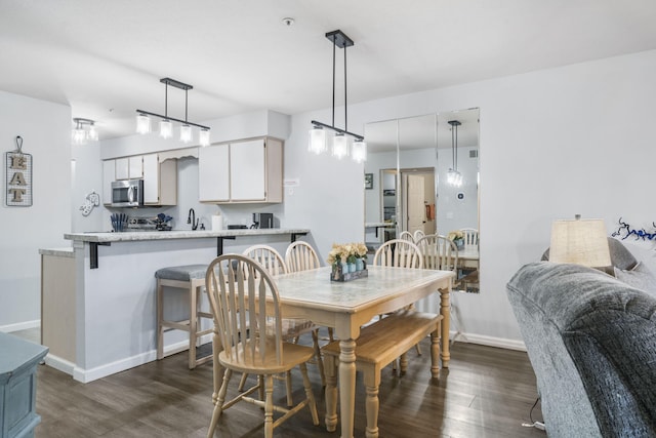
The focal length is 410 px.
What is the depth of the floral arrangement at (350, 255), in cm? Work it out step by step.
Edges: (328, 255), (367, 250)
Physical size ≈ 26.8 cm
Apparent size = √((367 − 328)² + (255 − 250)²) = 39 px
Depth = focal length × physical size ÷ apparent size = 410 × 26.8 ÷ 39 = 281.7 cm
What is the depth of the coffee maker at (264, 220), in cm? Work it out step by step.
Edges: (252, 220), (273, 220)
Physical size ≈ 26.0 cm
Apparent size = 273 − 252 = 21 px
Depth = focal length × physical size ÷ apparent size = 410 × 26.0 ÷ 21 = 507.6 cm
